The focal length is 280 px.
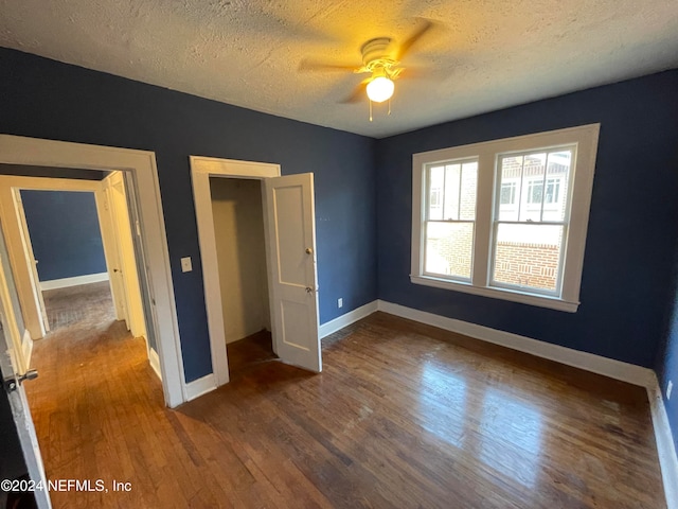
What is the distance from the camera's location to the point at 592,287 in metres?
2.64

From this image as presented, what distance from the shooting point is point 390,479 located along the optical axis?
5.60ft

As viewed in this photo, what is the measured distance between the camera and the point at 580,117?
251 centimetres

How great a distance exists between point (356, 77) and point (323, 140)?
4.24 feet

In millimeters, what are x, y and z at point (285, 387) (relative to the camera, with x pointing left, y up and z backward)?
(502, -1248, -2617)

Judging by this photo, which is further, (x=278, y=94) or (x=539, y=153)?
(x=539, y=153)

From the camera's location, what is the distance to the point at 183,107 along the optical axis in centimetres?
223

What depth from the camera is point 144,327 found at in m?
3.32

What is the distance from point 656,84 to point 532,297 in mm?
1994

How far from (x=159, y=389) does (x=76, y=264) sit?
6408 millimetres

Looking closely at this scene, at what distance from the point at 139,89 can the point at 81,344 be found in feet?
11.0

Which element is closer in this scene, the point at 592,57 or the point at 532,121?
the point at 592,57

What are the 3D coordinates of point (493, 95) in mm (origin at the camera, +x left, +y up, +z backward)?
(-1399, 1437, -2531)

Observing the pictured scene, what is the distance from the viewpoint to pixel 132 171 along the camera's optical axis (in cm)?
203

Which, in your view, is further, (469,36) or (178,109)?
(178,109)

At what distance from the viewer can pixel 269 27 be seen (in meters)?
1.46

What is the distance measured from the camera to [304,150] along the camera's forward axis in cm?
313

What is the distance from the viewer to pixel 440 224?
3.68 metres

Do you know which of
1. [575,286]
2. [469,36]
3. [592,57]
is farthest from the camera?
[575,286]

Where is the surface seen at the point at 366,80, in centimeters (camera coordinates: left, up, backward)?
(-20, 130, -208)

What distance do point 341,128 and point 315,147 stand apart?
1.61 feet

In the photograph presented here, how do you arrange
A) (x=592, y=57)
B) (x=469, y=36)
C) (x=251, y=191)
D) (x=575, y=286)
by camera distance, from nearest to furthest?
1. (x=469, y=36)
2. (x=592, y=57)
3. (x=575, y=286)
4. (x=251, y=191)

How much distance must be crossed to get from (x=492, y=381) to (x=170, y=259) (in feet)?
10.0
